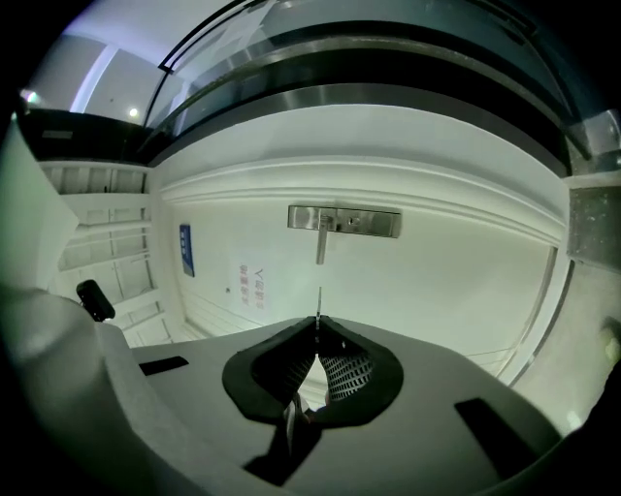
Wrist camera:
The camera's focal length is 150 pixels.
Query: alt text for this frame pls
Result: Fisheye view of a black-fingered gripper in front of a pale door with a metal handle.
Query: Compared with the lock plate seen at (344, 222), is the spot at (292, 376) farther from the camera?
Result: No
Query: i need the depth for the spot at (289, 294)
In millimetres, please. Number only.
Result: 492
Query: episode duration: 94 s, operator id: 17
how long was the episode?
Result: 94 s
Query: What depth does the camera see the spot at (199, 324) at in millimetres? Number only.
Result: 737
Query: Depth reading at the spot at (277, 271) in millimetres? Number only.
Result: 494
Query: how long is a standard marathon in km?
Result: About 42.2 km
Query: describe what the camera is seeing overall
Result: A wide fisheye view, turned sideways, of a pale door with a metal handle plate, a small blue sign and a paper notice with red characters. A gripper with black fingers is in the foreground, with white slatted structure on the left and what looks like glass panelling along the top.
